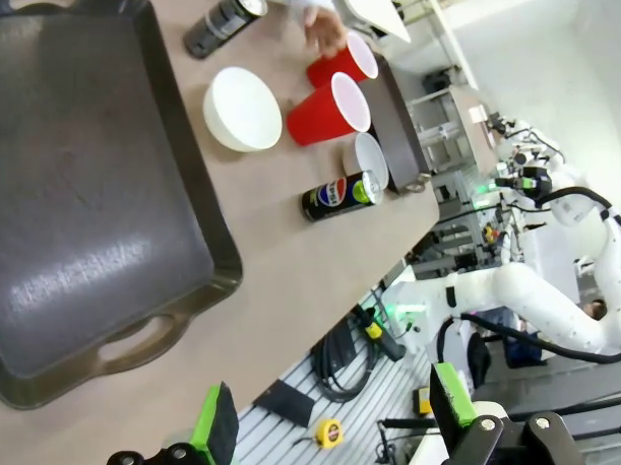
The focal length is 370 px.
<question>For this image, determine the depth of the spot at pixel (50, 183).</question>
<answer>Maybe 0.270 m.</answer>
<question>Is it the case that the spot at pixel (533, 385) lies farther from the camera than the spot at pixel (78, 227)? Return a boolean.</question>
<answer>True</answer>
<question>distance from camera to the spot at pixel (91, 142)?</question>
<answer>0.310 m, roughly.</answer>
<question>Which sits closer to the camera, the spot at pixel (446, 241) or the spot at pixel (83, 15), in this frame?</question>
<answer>Closer: the spot at pixel (83, 15)</answer>
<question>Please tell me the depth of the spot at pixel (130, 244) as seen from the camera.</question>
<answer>0.327 m.</answer>
